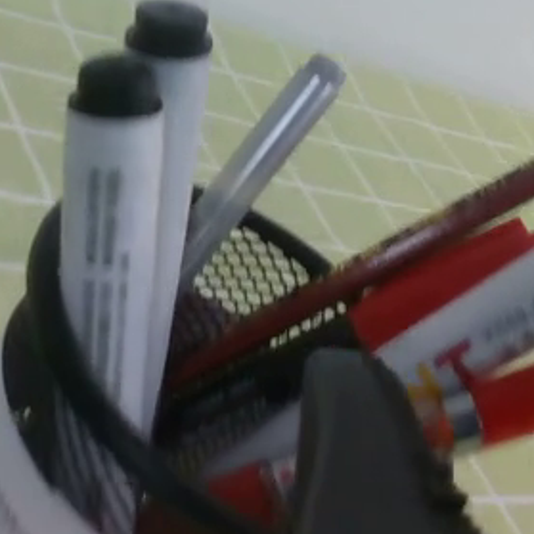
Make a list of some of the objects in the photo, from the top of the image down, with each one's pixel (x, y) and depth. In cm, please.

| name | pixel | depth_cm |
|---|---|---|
| white marker | [171, 37] | 19.9 |
| gray pen | [305, 98] | 23.9 |

